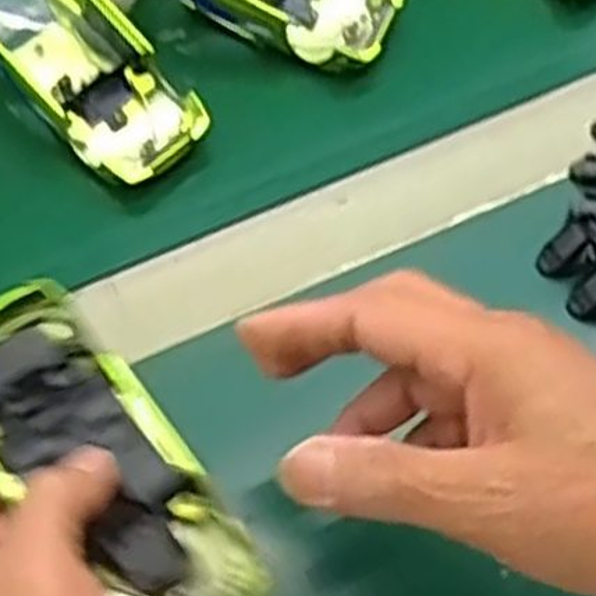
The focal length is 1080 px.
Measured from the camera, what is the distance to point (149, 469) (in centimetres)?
33.9

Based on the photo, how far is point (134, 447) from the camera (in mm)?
341

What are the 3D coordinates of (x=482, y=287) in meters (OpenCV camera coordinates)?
(0.076, -0.004, 0.452)

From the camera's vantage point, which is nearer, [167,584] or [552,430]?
[552,430]

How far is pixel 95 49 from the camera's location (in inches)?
19.92

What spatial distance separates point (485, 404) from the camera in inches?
11.16

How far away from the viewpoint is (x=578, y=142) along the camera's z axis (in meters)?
0.478

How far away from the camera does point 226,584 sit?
32.7cm

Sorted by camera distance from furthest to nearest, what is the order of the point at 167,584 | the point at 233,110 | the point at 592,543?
1. the point at 233,110
2. the point at 167,584
3. the point at 592,543

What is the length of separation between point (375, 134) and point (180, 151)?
0.101m

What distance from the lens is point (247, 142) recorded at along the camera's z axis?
497mm

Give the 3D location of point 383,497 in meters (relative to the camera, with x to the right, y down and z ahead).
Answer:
(0.023, 0.053, 0.280)

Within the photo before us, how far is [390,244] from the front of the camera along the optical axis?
1.484ft

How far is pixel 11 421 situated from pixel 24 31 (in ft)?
0.716

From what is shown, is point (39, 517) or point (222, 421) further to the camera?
point (222, 421)

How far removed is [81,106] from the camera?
481 mm

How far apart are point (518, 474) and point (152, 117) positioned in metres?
0.280

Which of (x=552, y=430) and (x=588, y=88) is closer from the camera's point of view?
(x=552, y=430)

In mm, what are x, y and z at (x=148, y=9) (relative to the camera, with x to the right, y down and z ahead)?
(-75, -142, 552)

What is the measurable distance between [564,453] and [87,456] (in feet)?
0.478

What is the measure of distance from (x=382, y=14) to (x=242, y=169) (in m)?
0.096

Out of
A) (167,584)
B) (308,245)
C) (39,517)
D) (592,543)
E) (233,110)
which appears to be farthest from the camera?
(233,110)

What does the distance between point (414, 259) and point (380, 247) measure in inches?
0.58
